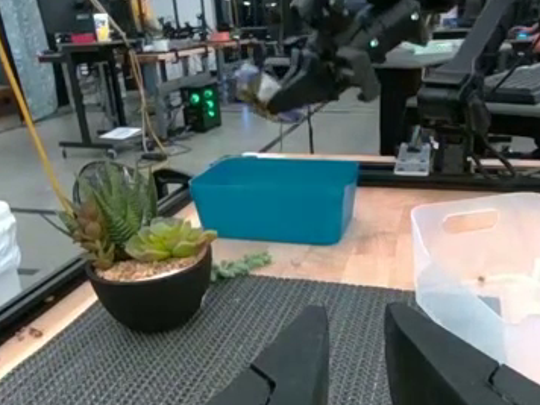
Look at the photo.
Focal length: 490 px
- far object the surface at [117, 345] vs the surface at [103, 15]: the surface at [103, 15]
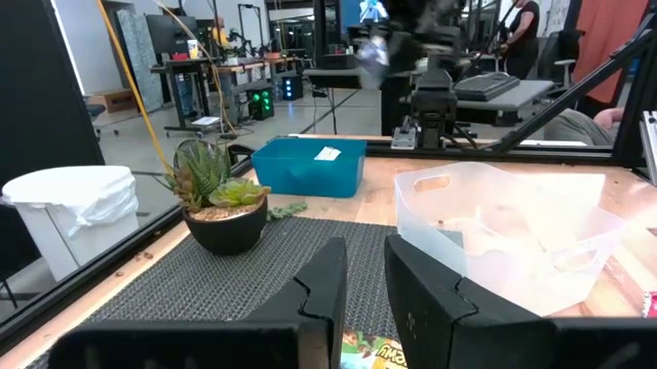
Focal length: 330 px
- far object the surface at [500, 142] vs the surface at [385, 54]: the surface at [500, 142]
